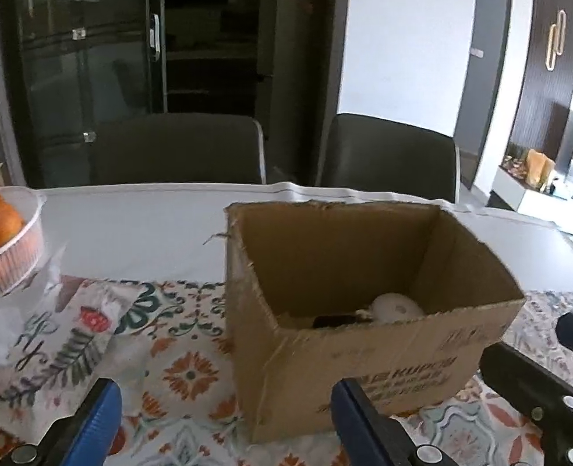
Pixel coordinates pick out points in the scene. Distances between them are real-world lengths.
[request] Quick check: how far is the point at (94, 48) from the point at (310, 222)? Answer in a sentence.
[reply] Taking depth into account, the point at (94, 48) and the point at (310, 222) are 147 cm apart.
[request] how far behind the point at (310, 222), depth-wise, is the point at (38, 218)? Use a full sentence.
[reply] The depth of the point at (38, 218) minus the depth of the point at (310, 222) comes out to 9 cm.
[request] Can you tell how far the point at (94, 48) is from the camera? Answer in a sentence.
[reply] From the look of it, the point at (94, 48) is 124 cm from the camera.
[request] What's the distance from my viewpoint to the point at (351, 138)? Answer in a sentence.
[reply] The point at (351, 138) has a depth from the camera of 88 cm.
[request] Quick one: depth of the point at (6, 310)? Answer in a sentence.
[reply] In camera coordinates, the point at (6, 310) has a depth of 22 cm.
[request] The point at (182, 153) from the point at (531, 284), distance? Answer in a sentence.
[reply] The estimated distance from the point at (531, 284) to the point at (182, 153) is 72 cm.
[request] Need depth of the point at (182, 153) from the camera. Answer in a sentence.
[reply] The camera is separated from the point at (182, 153) by 70 cm.
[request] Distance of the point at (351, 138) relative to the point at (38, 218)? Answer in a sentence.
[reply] The direct distance between the point at (38, 218) and the point at (351, 138) works out to 72 cm.
